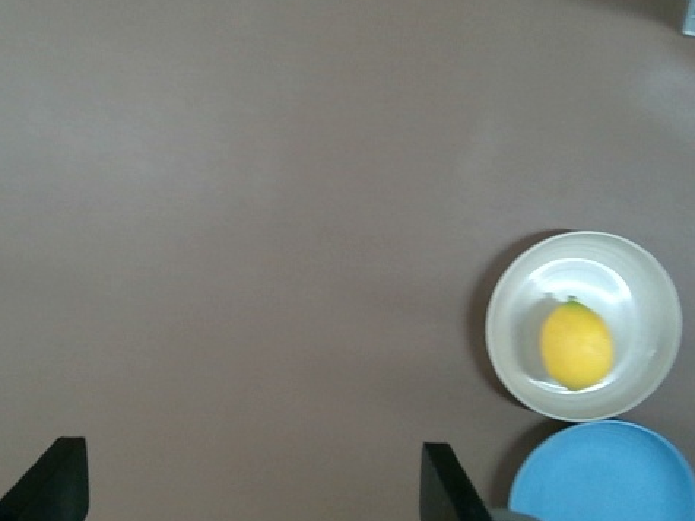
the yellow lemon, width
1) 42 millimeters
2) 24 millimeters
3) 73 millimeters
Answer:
3
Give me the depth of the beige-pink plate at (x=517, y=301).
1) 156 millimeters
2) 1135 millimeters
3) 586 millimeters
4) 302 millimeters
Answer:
3
